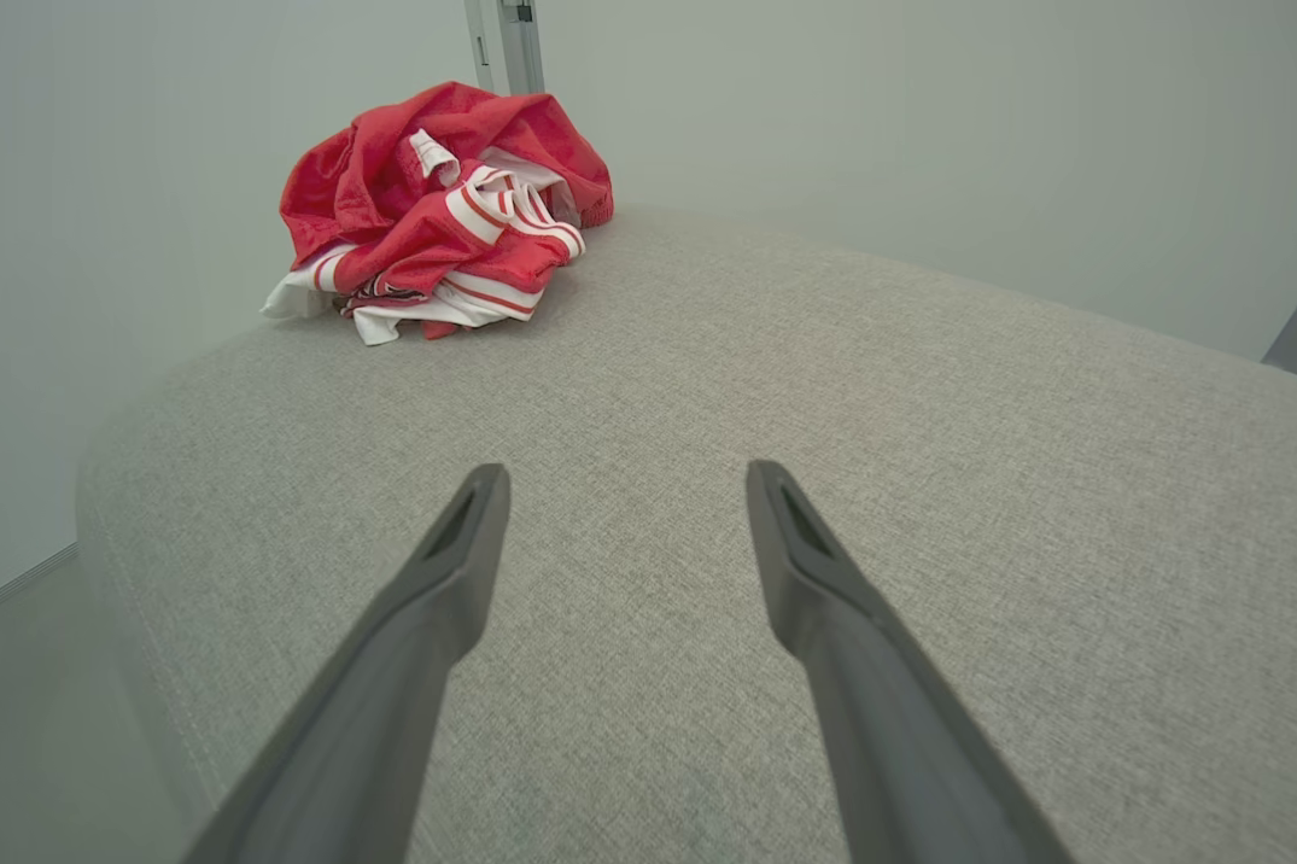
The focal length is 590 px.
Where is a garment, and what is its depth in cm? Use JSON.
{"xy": [442, 200], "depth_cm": 32.7}
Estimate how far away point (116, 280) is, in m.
0.60
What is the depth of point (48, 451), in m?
0.60
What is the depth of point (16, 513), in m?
0.60
